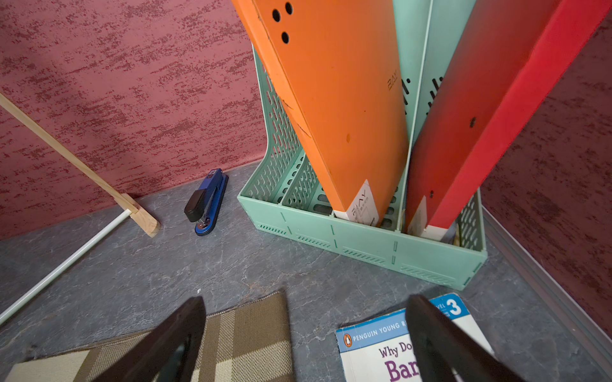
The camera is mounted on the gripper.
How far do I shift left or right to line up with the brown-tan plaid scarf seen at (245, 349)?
left 7.6 centimetres
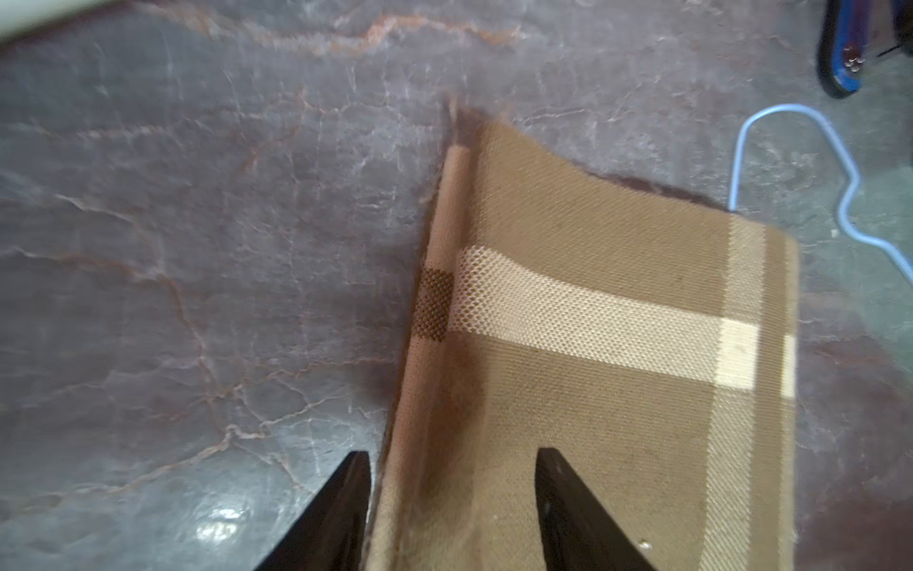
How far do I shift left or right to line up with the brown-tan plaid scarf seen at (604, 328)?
right 7.2 centimetres
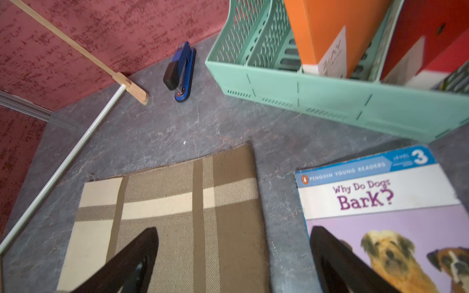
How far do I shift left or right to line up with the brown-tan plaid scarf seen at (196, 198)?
left 6.6 centimetres
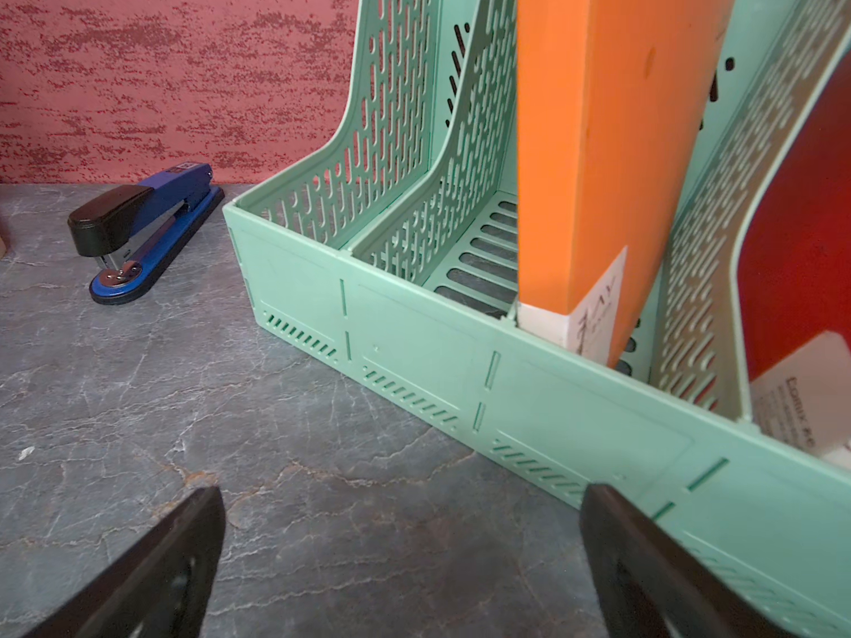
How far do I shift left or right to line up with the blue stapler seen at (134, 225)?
left 19.7 centimetres
